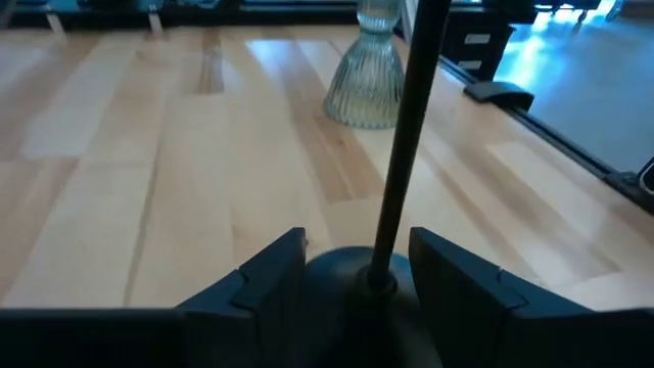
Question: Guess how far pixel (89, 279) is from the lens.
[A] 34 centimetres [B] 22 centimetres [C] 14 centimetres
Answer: [C]

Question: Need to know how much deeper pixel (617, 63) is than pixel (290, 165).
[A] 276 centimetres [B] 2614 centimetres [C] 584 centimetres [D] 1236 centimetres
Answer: [A]

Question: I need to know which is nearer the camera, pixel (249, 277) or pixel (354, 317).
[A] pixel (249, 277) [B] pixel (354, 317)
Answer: [A]

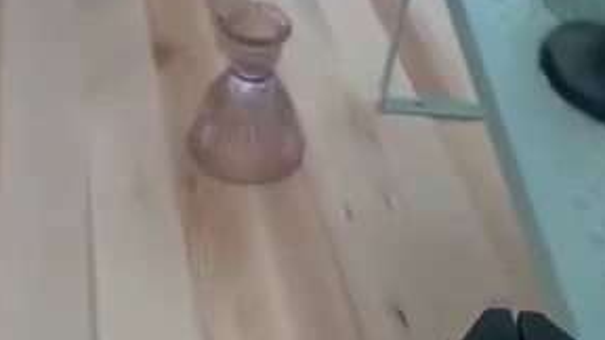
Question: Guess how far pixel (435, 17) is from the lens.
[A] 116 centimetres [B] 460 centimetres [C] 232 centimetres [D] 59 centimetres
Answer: [D]

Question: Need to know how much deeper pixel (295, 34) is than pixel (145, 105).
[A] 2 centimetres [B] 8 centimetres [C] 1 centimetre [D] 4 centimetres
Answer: [B]

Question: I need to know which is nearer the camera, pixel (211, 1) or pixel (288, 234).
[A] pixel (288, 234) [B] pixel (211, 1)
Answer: [A]

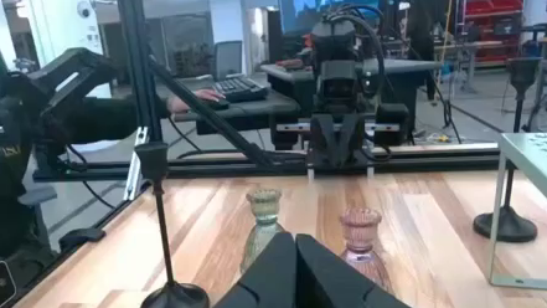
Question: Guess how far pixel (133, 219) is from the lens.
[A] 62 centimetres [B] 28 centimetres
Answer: [A]

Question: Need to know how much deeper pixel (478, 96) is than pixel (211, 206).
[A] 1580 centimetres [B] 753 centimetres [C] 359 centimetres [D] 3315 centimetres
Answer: [C]

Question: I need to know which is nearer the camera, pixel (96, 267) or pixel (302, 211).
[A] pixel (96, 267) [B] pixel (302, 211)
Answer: [A]

